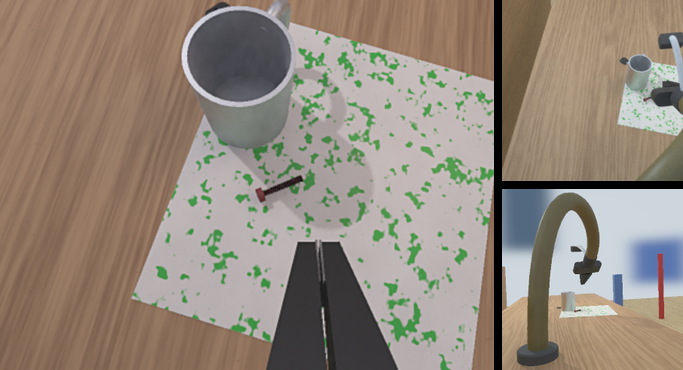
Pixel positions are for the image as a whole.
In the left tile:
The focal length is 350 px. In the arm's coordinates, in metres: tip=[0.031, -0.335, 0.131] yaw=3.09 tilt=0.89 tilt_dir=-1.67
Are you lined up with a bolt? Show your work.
Bolt: at (277, 187)
Where the gripper would land if lowered vertically: (293, 249)
Error right in the image ~ -0.012 m
Error up in the image ~ 0.047 m
Image right, in the arm's axes = (cos(yaw), sin(yaw)) = (cos(3.09), sin(3.09)) = (-0.999, 0.052)
Image up, in the arm's axes = (-sin(yaw), cos(yaw)) = (-0.052, -0.999)
Move = error right * image right + error up * image up = -0.012 * (-0.999, 0.052) + 0.047 * (-0.052, -0.999) = (0.010, -0.048) m
Goal = tip + move = (0.031, -0.335) + (0.010, -0.048) = (0.041, -0.383) m
Distance to move = sqrt(0.010**2 + (-0.048)**2) = 0.049 m
Lined up (within 0.02 m)? 0.049 >= 0.02, so no
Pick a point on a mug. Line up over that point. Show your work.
Mug: at (243, 72)
Where the gripper would land if lowered vertically: (293, 249)
Error right in the image ~ -0.042 m
Error up in the image ~ 0.147 m
Image right, in the arm's axes = (cos(yaw), sin(yaw)) = (cos(3.09), sin(3.09)) = (-0.999, 0.052)
Image up, in the arm's axes = (-sin(yaw), cos(yaw)) = (-0.052, -0.999)
Move = error right * image right + error up * image up = -0.042 * (-0.999, 0.052) + 0.147 * (-0.052, -0.999) = (0.034, -0.149) m
Goal = tip + move = (0.031, -0.335) + (0.034, -0.149) = (0.065, -0.484) m
Distance to move = sqrt(0.034**2 + (-0.149)**2) = 0.153 m
Lined up already (within 0.02 m)? 0.153 >= 0.02, so no
